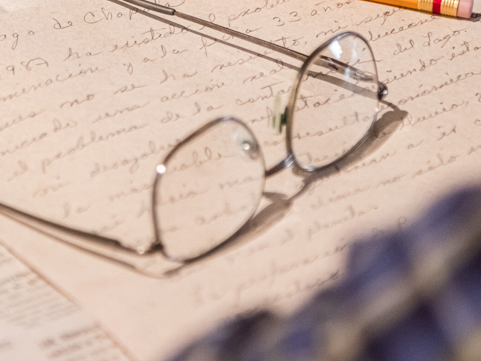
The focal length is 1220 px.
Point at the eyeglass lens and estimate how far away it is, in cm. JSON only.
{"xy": [208, 188], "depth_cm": 35.7}
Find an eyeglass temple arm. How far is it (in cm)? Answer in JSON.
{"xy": [166, 10], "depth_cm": 42.0}
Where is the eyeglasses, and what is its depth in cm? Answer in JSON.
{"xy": [219, 146], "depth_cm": 35.9}
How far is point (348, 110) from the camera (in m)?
0.39
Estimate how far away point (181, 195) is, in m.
0.35
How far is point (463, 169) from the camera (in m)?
0.37
